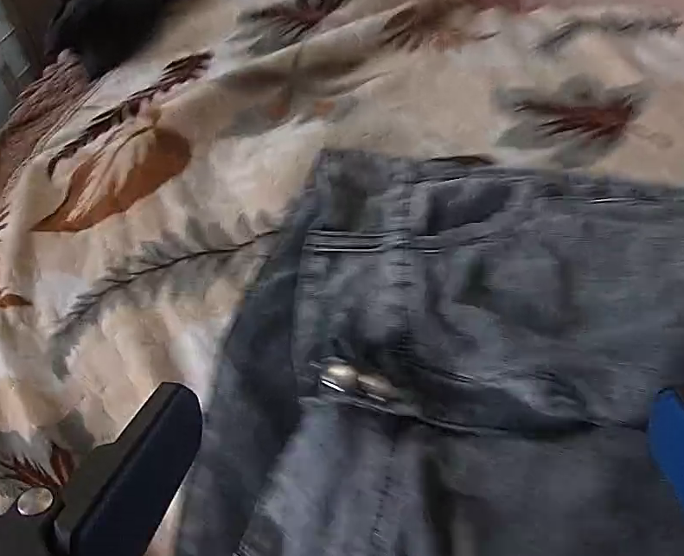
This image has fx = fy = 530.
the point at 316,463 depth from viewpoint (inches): 9.4
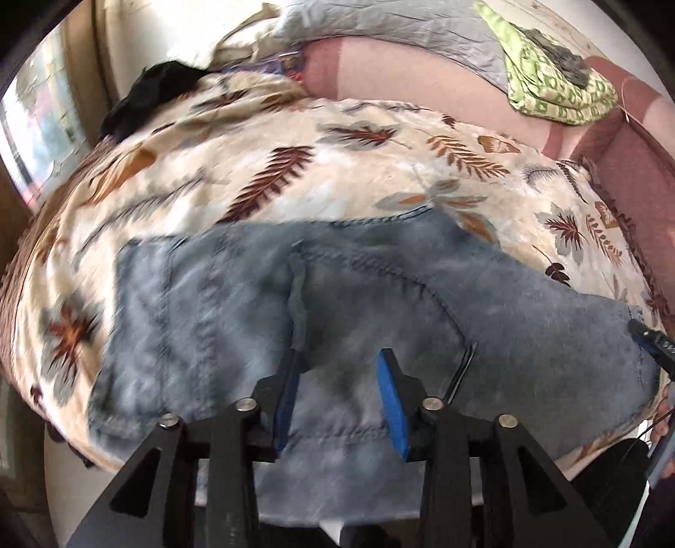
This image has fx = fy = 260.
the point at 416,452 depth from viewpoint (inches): 2.5
